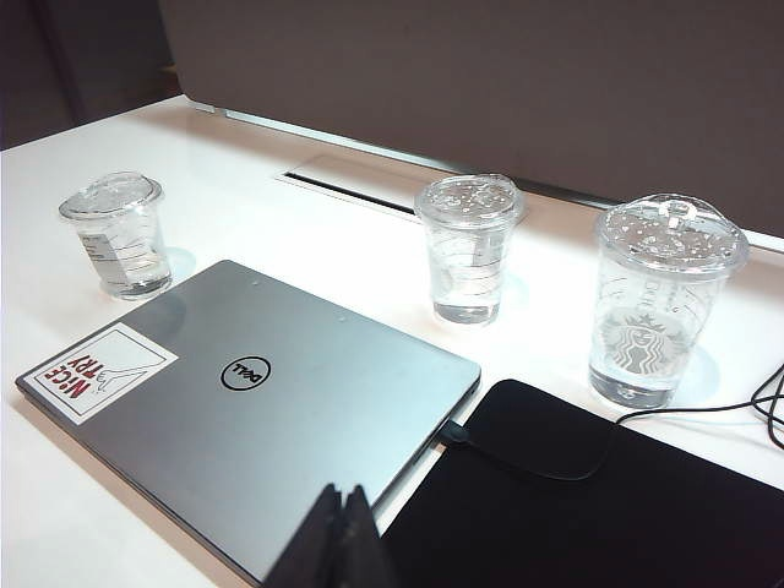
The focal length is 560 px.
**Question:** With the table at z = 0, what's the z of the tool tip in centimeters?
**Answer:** 24.9 centimeters

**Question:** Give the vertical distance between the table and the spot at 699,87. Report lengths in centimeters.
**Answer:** 16.6 centimeters

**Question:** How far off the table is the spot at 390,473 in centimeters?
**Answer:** 1.6 centimeters

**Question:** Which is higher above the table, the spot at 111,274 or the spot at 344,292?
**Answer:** the spot at 111,274

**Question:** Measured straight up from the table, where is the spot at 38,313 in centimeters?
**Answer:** 0.0 centimeters

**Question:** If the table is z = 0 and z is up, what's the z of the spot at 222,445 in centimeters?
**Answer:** 1.7 centimeters

